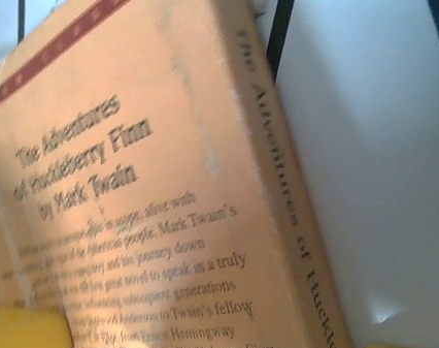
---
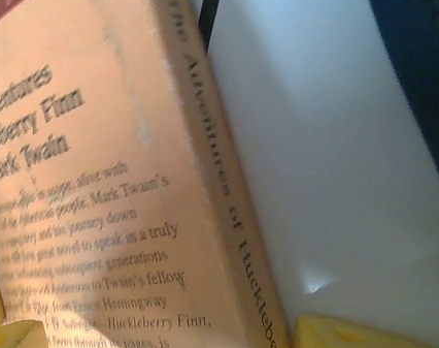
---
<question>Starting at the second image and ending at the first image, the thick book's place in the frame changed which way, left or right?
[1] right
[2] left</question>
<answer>1</answer>
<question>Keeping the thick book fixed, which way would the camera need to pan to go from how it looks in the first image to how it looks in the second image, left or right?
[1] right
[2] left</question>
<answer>1</answer>
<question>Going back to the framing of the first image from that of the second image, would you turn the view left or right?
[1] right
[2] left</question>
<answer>2</answer>
